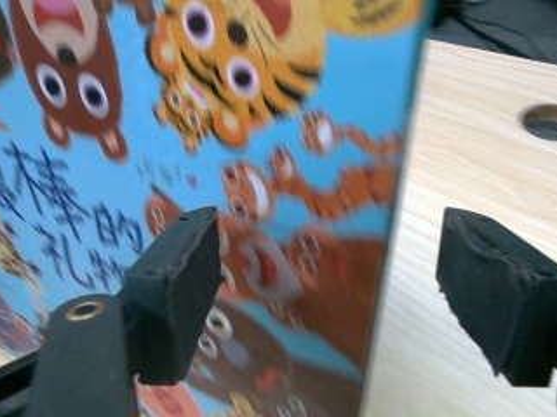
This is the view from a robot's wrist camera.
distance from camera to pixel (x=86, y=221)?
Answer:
15.9 cm
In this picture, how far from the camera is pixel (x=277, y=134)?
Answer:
10.3 cm
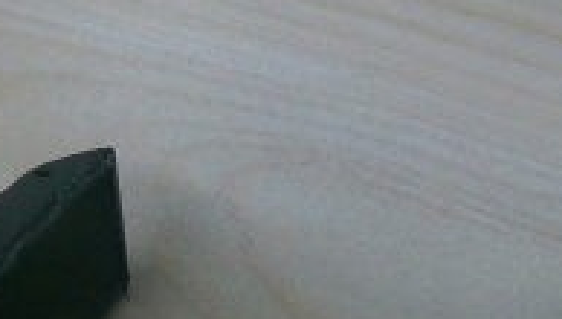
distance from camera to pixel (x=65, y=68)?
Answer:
12.3 cm
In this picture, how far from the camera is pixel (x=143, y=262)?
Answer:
10.5 cm
